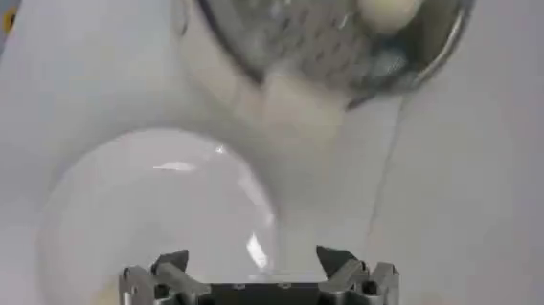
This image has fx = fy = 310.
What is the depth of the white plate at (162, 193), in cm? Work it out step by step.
Real size ≈ 29.9 cm
Edges: (41, 288), (251, 172)
Apparent size = √((251 − 41)² + (288 − 172)²) = 240 px
Depth = focal length × real size ÷ apparent size = 310 × 29.9 ÷ 240 = 38.6 cm
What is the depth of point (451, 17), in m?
0.318
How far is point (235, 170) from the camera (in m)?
0.440
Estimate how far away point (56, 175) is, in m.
0.381
